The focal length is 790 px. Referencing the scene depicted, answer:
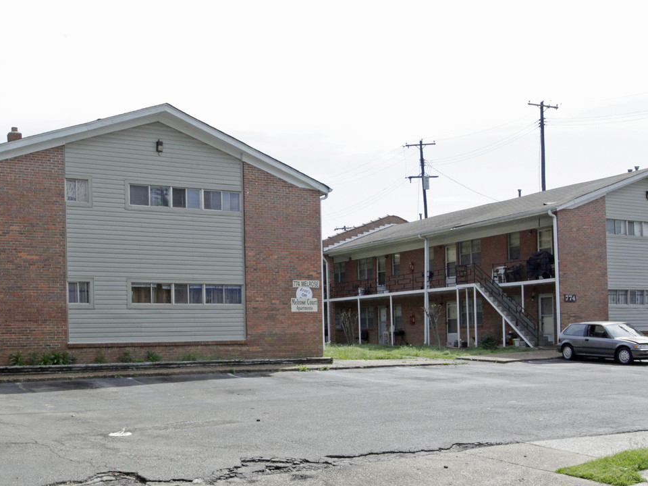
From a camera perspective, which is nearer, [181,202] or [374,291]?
[181,202]

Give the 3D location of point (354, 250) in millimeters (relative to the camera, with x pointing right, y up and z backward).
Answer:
(1767, -447, -45293)

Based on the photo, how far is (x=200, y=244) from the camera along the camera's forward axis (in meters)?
22.6

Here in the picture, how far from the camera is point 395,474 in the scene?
328 inches

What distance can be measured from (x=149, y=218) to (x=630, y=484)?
16.6m

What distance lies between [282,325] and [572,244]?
13.6m

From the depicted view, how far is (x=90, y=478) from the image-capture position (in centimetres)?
806

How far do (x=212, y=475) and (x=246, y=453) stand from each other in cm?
115

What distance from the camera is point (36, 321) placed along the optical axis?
2014 centimetres

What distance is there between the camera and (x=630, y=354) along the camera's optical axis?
23884 millimetres

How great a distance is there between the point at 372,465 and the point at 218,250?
1460 centimetres

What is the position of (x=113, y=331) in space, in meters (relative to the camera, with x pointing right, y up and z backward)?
(-5.67, -2.37, -21.17)

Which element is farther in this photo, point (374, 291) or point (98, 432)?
point (374, 291)

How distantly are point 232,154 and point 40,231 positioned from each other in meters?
5.93

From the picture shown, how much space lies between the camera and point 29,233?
20.3m

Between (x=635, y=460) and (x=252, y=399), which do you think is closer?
(x=635, y=460)

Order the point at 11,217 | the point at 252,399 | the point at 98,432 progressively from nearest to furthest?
the point at 98,432, the point at 252,399, the point at 11,217

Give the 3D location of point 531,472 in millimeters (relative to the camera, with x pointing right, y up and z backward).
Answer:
(2228, -2460, -8459)

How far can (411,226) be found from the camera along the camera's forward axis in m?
45.4

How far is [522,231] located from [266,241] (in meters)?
14.9

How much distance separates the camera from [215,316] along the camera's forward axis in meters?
22.7

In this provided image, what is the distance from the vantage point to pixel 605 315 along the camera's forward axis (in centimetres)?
3157

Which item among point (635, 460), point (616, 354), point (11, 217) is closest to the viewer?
point (635, 460)
